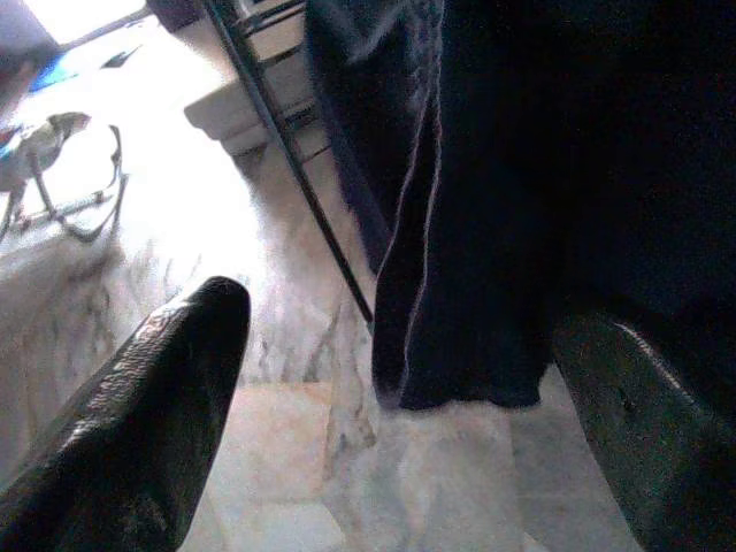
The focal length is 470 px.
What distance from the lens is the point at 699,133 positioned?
0.264 ft

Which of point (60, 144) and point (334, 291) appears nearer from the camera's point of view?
point (334, 291)

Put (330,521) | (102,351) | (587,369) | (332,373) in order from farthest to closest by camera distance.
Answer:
(102,351) > (332,373) > (330,521) > (587,369)

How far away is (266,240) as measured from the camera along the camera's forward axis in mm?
1114

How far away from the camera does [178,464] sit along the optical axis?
66 mm

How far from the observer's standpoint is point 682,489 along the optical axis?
0.061 m

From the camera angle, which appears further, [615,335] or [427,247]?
[427,247]

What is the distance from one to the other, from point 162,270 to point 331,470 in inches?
26.88

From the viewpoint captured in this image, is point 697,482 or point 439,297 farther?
point 439,297

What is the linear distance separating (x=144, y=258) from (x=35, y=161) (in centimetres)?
35.9

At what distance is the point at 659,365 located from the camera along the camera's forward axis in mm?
65

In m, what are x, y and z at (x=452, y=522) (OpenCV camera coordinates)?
(0.114, 0.353, 0.663)

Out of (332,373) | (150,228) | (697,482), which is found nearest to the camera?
(697,482)

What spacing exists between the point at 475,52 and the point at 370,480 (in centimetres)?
74.1

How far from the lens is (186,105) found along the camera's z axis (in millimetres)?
1194

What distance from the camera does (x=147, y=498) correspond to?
0.060 metres

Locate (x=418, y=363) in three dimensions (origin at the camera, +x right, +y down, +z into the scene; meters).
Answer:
(0.011, 0.021, 0.111)

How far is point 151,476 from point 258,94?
0.634m

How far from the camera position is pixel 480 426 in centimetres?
73.3

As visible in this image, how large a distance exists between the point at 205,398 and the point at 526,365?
0.077m

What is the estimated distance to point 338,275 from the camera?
98.9cm

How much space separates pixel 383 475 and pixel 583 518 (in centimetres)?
28.6

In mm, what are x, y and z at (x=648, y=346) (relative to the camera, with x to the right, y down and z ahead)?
(40, 10, 68)
